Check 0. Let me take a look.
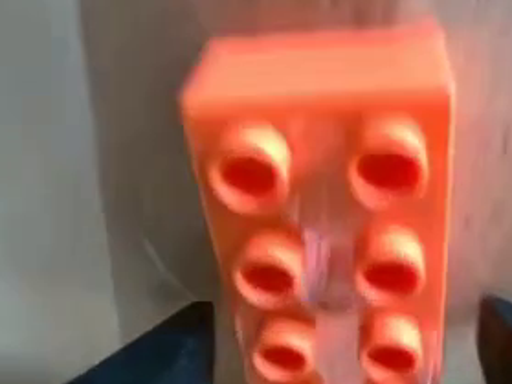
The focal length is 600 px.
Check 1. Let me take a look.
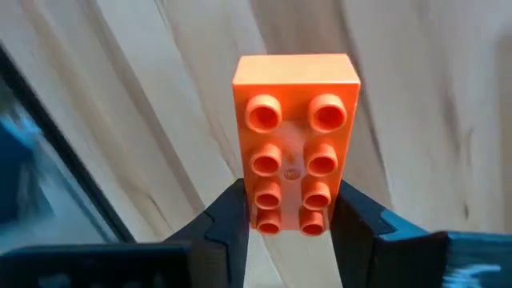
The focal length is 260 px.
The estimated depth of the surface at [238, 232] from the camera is 7.8 centimetres.
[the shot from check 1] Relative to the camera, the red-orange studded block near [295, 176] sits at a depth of 8.3 centimetres.
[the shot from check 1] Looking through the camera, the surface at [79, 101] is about 19.1 centimetres away.
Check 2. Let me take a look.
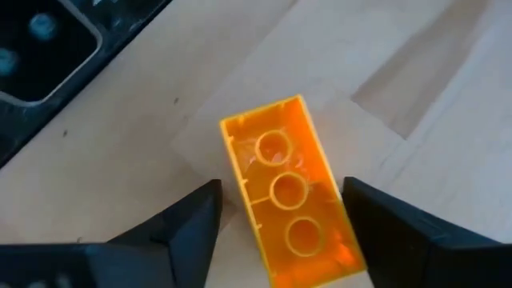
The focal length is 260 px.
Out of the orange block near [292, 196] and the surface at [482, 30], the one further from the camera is the surface at [482, 30].
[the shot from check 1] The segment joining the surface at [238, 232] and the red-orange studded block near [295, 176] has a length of 2.4 centimetres.
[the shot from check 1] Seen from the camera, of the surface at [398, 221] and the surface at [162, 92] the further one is the surface at [162, 92].
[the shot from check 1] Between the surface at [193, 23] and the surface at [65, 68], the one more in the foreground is the surface at [193, 23].
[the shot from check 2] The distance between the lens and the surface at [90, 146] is 11.5 centimetres.
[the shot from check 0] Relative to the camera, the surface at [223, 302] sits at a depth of 11.9 centimetres.
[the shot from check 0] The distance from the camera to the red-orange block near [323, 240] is 7.9 centimetres.
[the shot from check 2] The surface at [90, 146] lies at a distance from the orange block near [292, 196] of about 9.2 centimetres.
